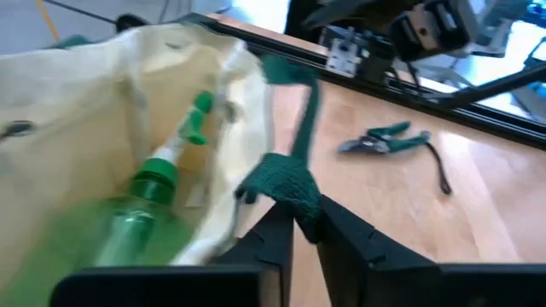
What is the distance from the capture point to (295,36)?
83.3cm

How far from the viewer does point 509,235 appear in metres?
0.30

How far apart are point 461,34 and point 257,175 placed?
0.19 m

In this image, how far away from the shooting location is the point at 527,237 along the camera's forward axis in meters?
0.31

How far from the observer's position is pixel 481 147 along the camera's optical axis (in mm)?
444

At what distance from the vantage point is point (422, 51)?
0.698 feet

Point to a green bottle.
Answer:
(153, 196)

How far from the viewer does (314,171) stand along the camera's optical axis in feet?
1.05

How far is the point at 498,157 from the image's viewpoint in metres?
0.43

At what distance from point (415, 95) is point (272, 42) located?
292 mm

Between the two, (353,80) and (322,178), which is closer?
(322,178)

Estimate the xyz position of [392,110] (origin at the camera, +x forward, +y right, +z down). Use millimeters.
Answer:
(476, 202, -79)

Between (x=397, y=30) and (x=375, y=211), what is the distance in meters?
0.17

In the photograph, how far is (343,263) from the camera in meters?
0.07

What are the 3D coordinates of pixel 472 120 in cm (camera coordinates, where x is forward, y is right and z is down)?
(48.7, 35.0, -6.3)

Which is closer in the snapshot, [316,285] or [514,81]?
[316,285]

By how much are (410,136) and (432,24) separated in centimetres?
24.9

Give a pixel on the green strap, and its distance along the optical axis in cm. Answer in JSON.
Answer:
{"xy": [292, 181], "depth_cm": 9.3}

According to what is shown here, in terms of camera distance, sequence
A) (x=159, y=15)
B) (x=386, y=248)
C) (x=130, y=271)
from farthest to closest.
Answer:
(x=159, y=15)
(x=386, y=248)
(x=130, y=271)
